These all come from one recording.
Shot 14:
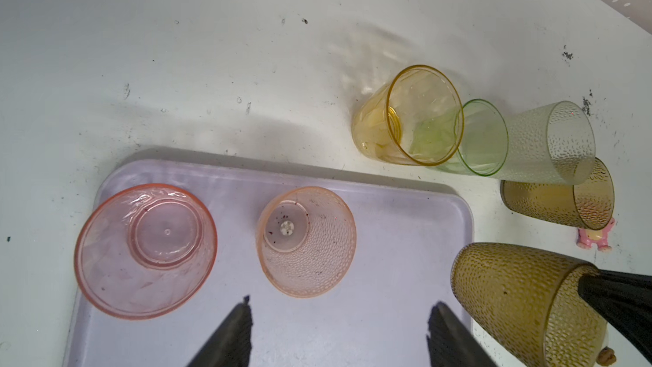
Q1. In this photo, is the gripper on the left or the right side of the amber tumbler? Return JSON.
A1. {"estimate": "left"}

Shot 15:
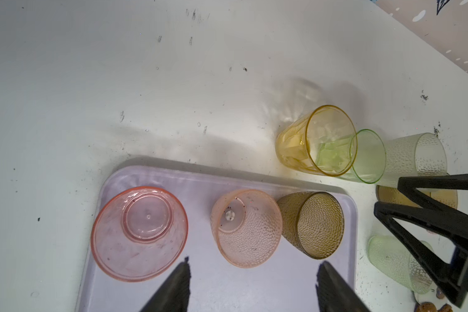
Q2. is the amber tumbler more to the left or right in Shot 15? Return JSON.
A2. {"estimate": "right"}

